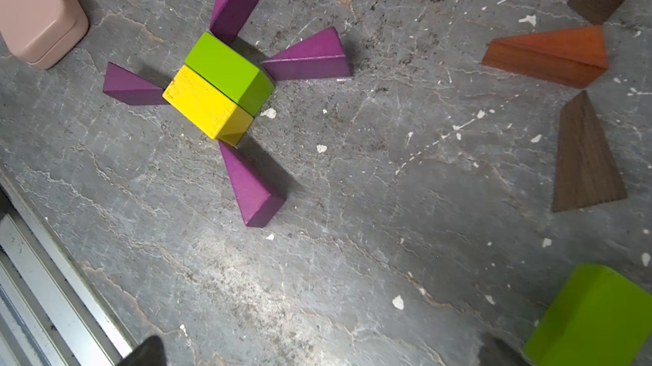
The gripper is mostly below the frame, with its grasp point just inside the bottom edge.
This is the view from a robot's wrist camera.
how far left-right is the loose green brick seen at column 594, row 332 relative to the hand
(in cm)

Right: 13.2 cm

Project the fingertip-to-loose green brick seen at column 594, row 332 vector onto the approach axis: how long is it? (in cm)

5.0 cm

